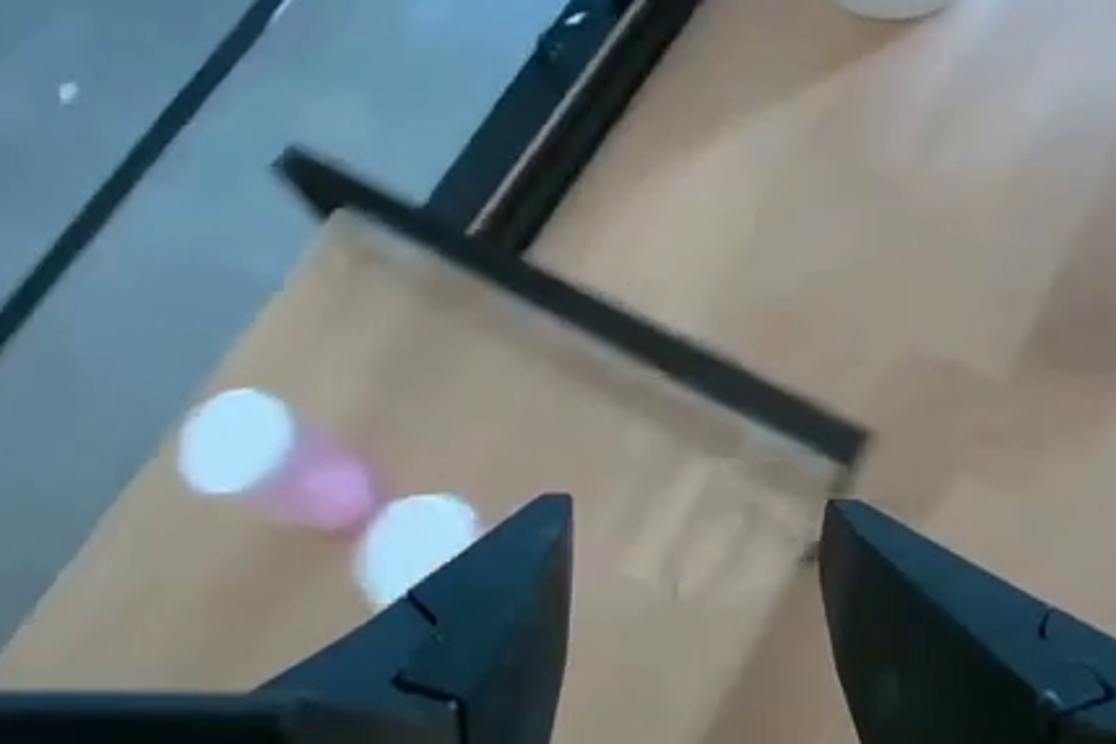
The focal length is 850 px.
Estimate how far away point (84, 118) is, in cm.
179.2
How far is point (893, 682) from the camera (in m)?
0.082
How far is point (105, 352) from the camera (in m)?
1.537
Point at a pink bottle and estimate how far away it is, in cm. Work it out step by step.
Location: (256, 453)
Endpoints: (265, 510), (297, 419)
Apparent size = √((297 - 265)² + (510 - 419)²) = 96 px
Actual size ≈ 2.5 cm
Depth = focal length · actual size / apparent size = 850 · 2.5 / 96 = 22.1 cm
